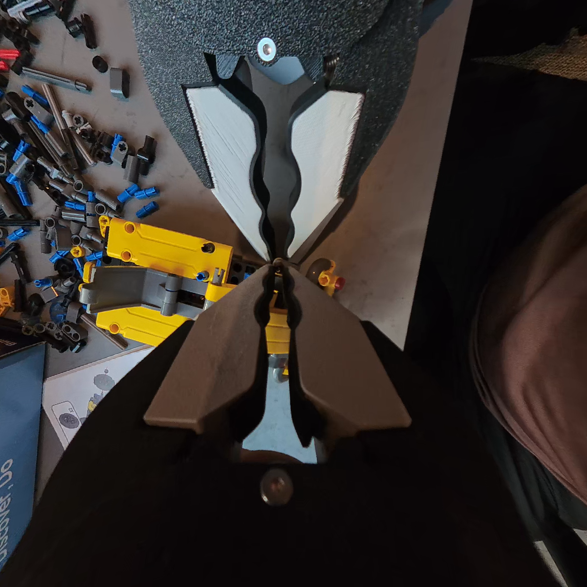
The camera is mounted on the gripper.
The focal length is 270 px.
### What is the distance between the camera and the yellow model @ (165, 247)? Use a full sentence.
In this image, the depth of the yellow model @ (165, 247) is roughly 6.1 inches.

### Please compare the spot at pixel (219, 281) and the desk @ (388, 194) and say which is nearer to the camera. Use a full sentence.
Out of the spot at pixel (219, 281) and the desk @ (388, 194), closest to the camera is the spot at pixel (219, 281).

### I'd like to know the distance between the desk @ (388, 194) and the yellow model @ (165, 247). Use a full sentence.
Measured point to point, the desk @ (388, 194) and the yellow model @ (165, 247) are 5.6 inches apart.

### Work out how far the spot at pixel (516, 341) is from the spot at pixel (188, 118). Use a full sentence.
Measured in 3D, the distance from the spot at pixel (516, 341) to the spot at pixel (188, 118) is 11.5 inches.

### Given the spot at pixel (188, 118) and the spot at pixel (275, 153), return the one farther from the camera. Use a full sentence.
As for the spot at pixel (188, 118) and the spot at pixel (275, 153), the farther away is the spot at pixel (275, 153).

### what depth is the spot at pixel (516, 341) at
Use a full sentence.
The depth at the spot at pixel (516, 341) is 9.7 inches.

